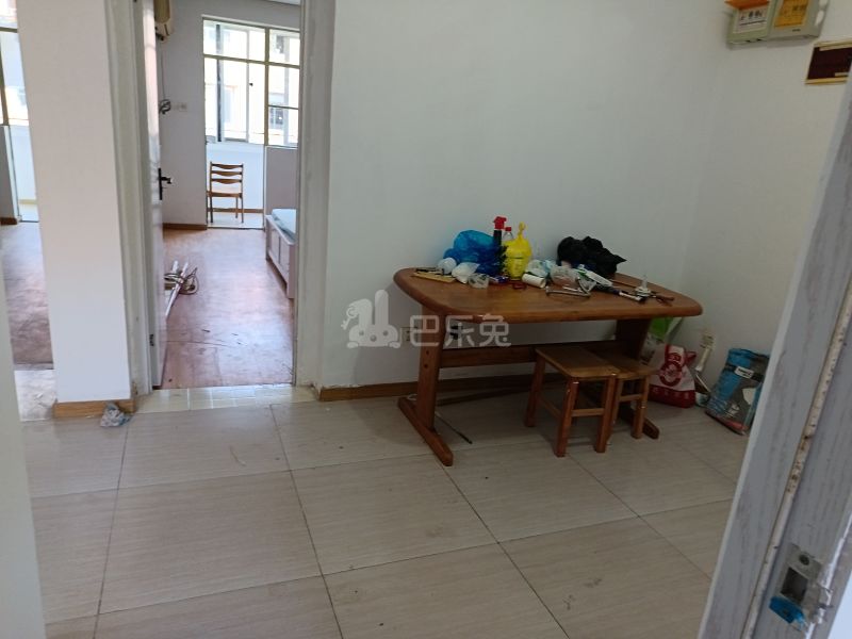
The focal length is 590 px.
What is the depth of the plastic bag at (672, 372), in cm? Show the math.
Endpoints: (672, 345), (672, 406)
True size ≈ 35.4 cm
Size in pixels = 406 - 345 = 61 px
Distance from the camera = focal length × true size / size in pixels = 590 × 35.4 / 61 = 342.4 cm
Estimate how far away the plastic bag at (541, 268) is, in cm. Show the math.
Endpoints: (530, 261), (556, 265)
True size ≈ 13.4 cm
Size in pixels = √((556 - 530)² + (265 - 261)²) = 26 px
Distance from the camera = focal length × true size / size in pixels = 590 × 13.4 / 26 = 304.1 cm
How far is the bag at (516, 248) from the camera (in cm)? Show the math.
Endpoints: (519, 223), (519, 279)
True size ≈ 27.8 cm
Size in pixels = 279 - 223 = 56 px
Distance from the camera = focal length × true size / size in pixels = 590 × 27.8 / 56 = 292.9 cm
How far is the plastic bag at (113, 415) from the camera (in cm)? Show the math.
Endpoints: (101, 415), (131, 415)
True size ≈ 13.6 cm
Size in pixels = 131 - 101 = 30 px
Distance from the camera = focal length × true size / size in pixels = 590 × 13.6 / 30 = 267.5 cm
